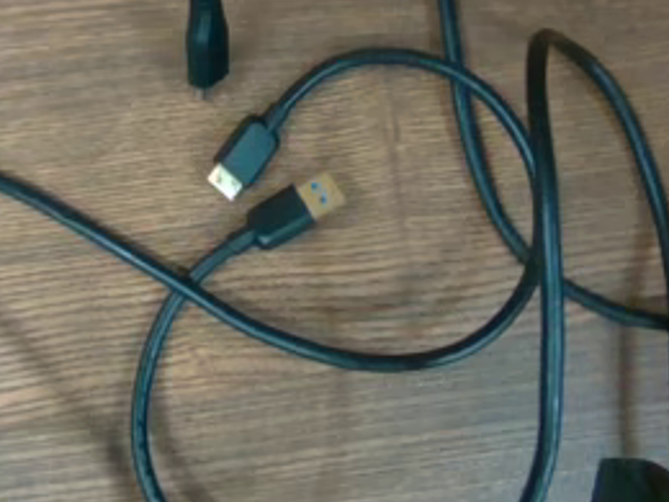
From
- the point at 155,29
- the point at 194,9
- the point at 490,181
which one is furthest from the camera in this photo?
the point at 490,181

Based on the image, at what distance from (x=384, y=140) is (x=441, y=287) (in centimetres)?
5.4

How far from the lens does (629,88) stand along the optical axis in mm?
316

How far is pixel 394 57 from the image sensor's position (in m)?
0.29

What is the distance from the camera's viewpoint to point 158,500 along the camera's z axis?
0.857 ft

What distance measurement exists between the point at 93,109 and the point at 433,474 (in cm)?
16.6

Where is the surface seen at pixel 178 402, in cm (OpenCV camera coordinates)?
(-5.1, 4.9, 27.2)

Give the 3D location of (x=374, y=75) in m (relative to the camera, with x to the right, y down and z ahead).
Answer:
(0.013, -0.061, 0.294)

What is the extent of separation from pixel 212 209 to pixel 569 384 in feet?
0.45

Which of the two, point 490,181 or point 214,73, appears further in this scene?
point 490,181

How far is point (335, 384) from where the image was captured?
0.934ft

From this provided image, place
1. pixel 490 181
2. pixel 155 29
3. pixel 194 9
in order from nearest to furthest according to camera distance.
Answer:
pixel 194 9
pixel 155 29
pixel 490 181

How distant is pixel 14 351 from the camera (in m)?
0.26

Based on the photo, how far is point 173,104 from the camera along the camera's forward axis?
27.7 cm

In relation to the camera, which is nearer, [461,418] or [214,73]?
[214,73]

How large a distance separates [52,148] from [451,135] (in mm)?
138

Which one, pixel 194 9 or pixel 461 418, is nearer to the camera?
pixel 194 9

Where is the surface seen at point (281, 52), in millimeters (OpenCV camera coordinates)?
(-19, -69, 287)

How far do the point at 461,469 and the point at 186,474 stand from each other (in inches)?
3.61

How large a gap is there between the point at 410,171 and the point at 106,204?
0.344ft

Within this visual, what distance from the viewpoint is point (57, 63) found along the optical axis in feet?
0.88

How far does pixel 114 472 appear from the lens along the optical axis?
266mm

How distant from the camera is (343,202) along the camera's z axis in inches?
11.33
